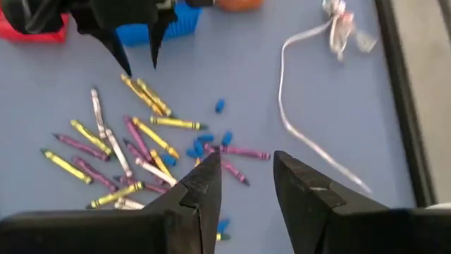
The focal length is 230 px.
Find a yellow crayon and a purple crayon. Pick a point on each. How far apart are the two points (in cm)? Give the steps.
Yellow crayon: pixel (49, 154), depth ~ 33.2 cm
Purple crayon: pixel (63, 137), depth ~ 34.0 cm
Offset across the image ~ 2.9 cm
Depth offset = 34.0 - 33.2 = 0.8 cm
Distance = sqrt(offset across the image**2 + depth offset**2) = sqrt(2.9**2 + 0.8**2) = 3.0 cm
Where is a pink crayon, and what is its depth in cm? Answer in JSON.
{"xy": [230, 150], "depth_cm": 35.1}
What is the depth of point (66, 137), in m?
0.341
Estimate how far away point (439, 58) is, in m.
0.409
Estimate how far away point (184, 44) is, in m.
0.395
